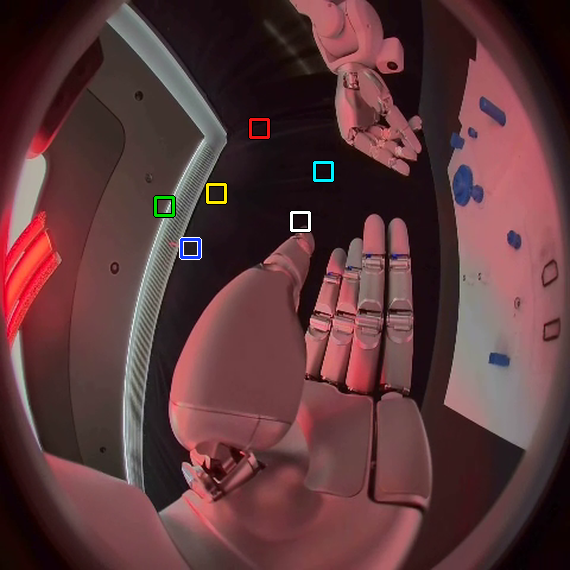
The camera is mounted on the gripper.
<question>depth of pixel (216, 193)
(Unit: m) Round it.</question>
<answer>about 1.13 m</answer>
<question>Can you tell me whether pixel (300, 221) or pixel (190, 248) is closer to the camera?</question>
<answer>pixel (300, 221)</answer>
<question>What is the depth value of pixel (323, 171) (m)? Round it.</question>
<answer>about 0.76 m</answer>
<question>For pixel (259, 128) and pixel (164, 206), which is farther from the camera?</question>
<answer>pixel (259, 128)</answer>
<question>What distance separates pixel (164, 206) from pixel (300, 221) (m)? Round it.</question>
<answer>about 1.15 m</answer>
